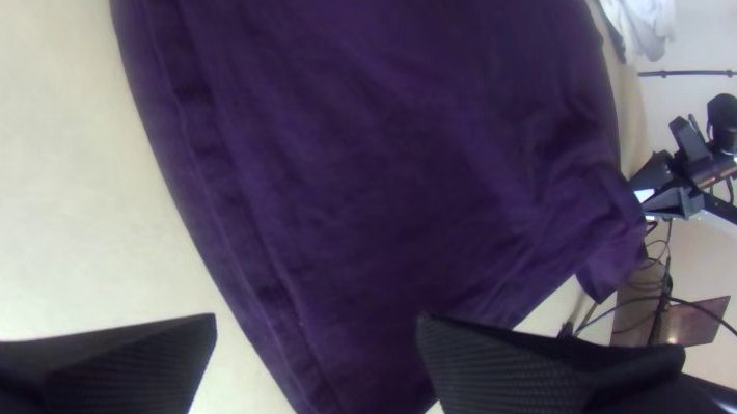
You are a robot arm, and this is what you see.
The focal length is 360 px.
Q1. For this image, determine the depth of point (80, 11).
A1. Point (80, 11) sits about 4.3 inches away.

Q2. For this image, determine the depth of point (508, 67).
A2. Point (508, 67) sits about 10.9 inches away.

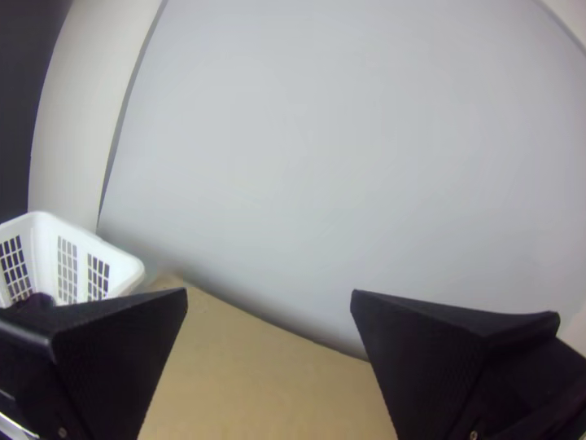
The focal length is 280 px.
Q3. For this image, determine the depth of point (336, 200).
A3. Point (336, 200) sits about 26.9 inches away.

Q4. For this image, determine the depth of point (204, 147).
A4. Point (204, 147) sits about 27.8 inches away.

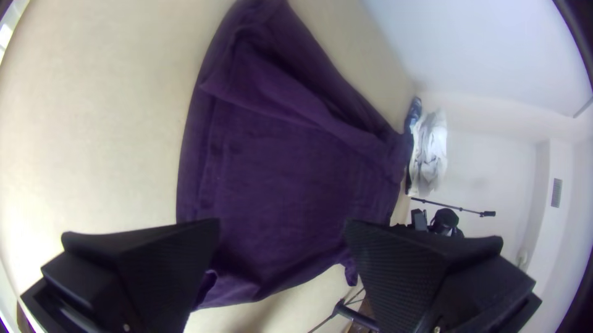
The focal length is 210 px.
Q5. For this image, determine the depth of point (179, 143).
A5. Point (179, 143) sits about 6.4 inches away.

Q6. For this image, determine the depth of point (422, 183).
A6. Point (422, 183) sits about 26.7 inches away.

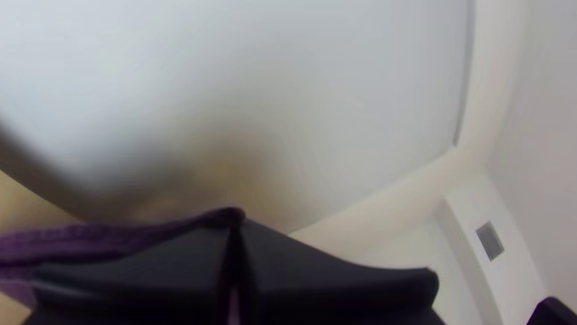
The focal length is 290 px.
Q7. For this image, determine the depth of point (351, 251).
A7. Point (351, 251) sits about 73.2 inches away.

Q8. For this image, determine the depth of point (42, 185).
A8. Point (42, 185) sits about 25.1 inches away.

